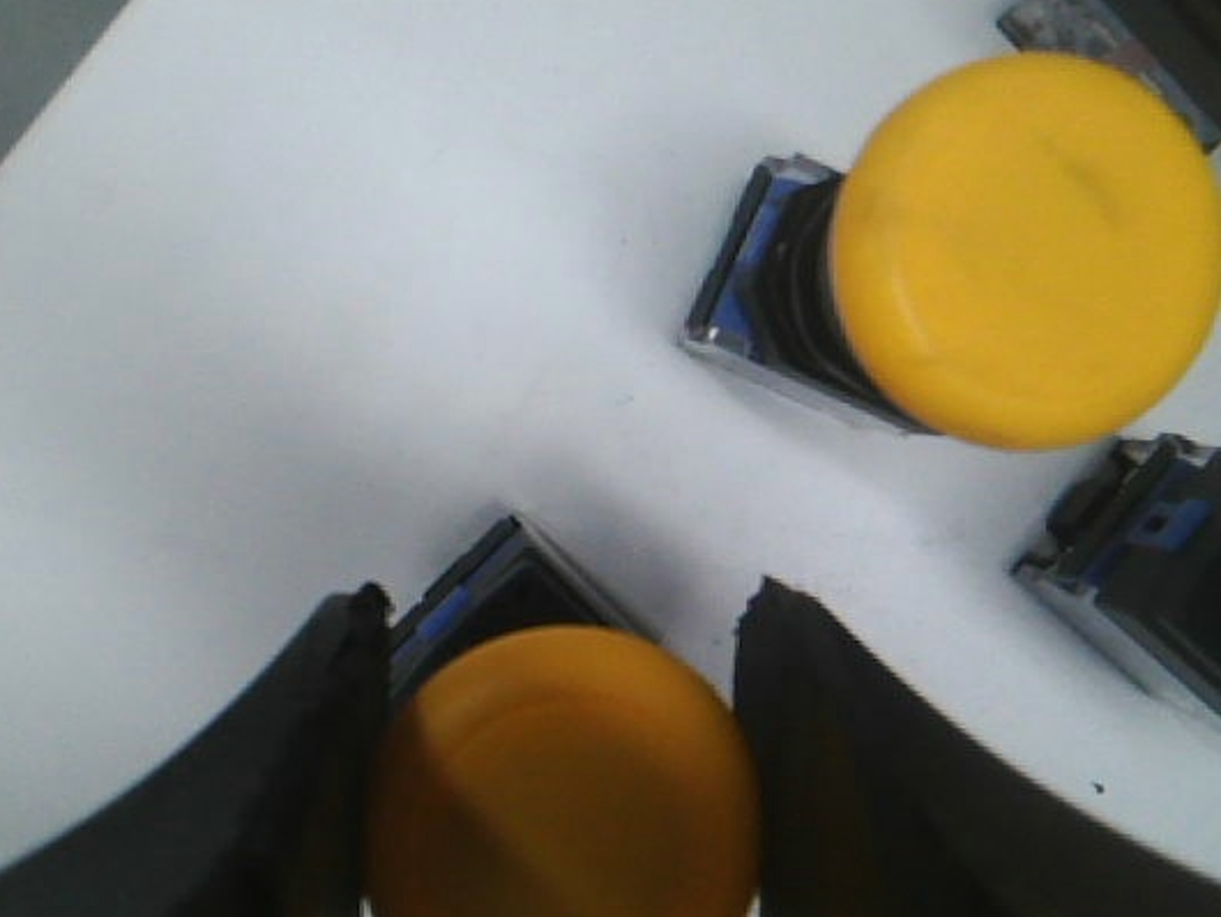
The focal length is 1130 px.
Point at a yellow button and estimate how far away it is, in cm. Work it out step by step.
Pixel: (1028, 226)
Edges: (1028, 54), (1028, 448)
Size in pixels = 448 − 54 = 394 px
Actual size ≈ 3.8 cm
Depth = focal length × actual size ÷ size in pixels = 1130 × 3.8 ÷ 394 = 10.9 cm
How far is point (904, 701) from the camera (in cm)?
9.7
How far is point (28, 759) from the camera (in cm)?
17.2
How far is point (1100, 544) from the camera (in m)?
0.17
